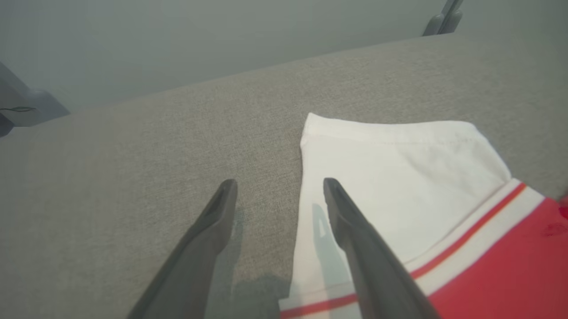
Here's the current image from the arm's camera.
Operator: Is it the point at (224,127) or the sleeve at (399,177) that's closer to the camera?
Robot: sleeve at (399,177)
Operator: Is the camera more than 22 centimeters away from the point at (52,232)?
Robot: no
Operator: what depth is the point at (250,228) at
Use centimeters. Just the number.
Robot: 13.2
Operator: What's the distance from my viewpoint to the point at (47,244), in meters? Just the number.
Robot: 0.125
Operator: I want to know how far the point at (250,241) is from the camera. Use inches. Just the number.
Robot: 5.0
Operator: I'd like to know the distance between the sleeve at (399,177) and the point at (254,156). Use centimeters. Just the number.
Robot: 10.2
